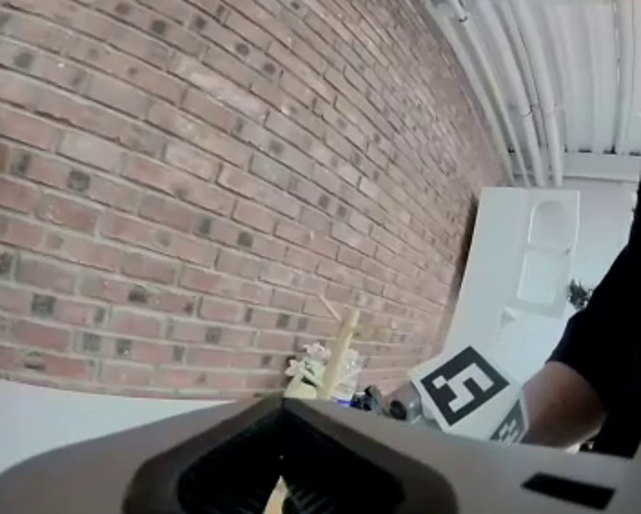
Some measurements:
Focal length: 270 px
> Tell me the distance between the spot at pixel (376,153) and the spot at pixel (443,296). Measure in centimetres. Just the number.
95.9
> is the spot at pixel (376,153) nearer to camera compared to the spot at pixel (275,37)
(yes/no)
No.
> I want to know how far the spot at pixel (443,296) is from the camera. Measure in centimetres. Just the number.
149.4
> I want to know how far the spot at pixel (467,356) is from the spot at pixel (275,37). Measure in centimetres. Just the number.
76.8
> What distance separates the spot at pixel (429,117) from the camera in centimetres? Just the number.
113.7
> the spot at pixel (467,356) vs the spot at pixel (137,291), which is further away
spot at pixel (137,291)
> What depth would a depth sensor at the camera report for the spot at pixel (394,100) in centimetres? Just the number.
94.6
